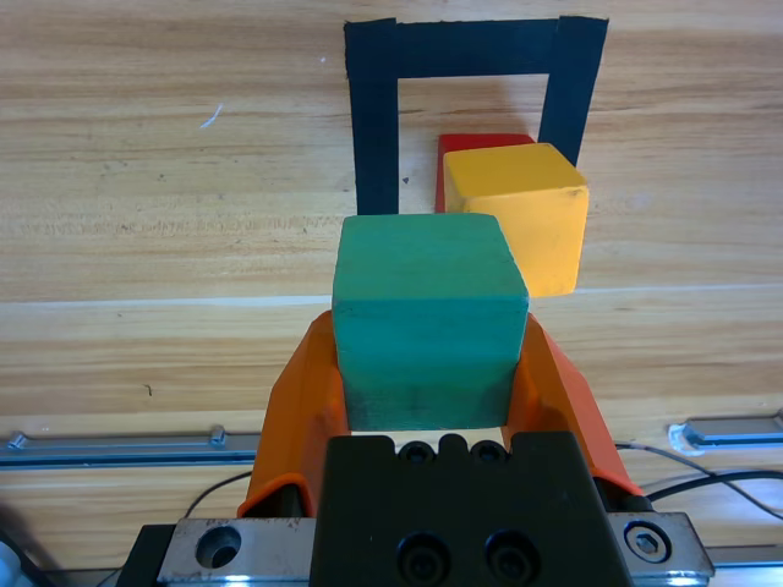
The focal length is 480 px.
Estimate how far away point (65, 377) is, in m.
0.293
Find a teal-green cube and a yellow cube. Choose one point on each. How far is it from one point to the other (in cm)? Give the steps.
Teal-green cube: at (431, 296), depth ≈ 9.8 cm
Yellow cube: at (529, 186), depth ≈ 14.4 cm
Gap across the image ≈ 4.7 cm
Depth gap = 14.4 − 9.8 = 4.6 cm
Distance = √(gap across the image² + depth gap²) = √(4.7² + 4.6²) = 6.6 cm
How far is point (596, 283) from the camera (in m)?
0.260
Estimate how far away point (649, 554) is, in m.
0.070
